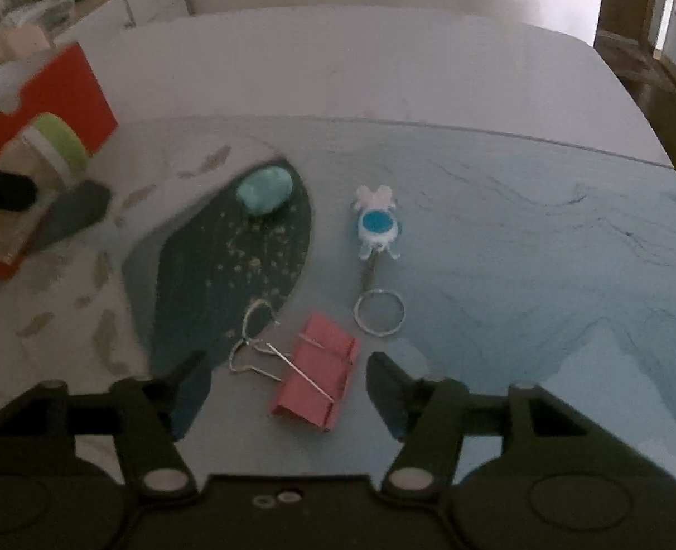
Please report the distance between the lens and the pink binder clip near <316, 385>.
The distance between the lens and the pink binder clip near <316, 385> is 20.1 cm.
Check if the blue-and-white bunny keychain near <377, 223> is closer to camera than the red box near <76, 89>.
Yes.
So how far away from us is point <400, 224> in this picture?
Point <400, 224> lies at roughly 26.0 cm from the camera.
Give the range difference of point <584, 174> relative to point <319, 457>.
Relative to point <319, 457>, point <584, 174> is further back by 9.4 cm.
